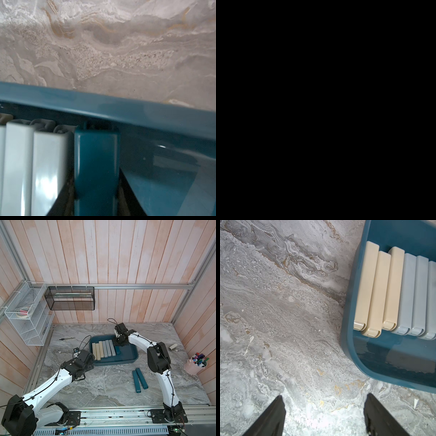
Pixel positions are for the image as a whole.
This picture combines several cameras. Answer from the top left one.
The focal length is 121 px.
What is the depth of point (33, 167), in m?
0.087
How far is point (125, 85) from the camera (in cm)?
11.2
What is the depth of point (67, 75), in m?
0.126
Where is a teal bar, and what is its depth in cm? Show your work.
Position in the image: (95, 162)
Edge pixels: (74, 171), (119, 171)
Apparent size = 119 - 74 = 45 px
Real size: about 2.7 cm
Depth = focal length * real size / apparent size = 121 * 2.7 / 45 = 7.3 cm
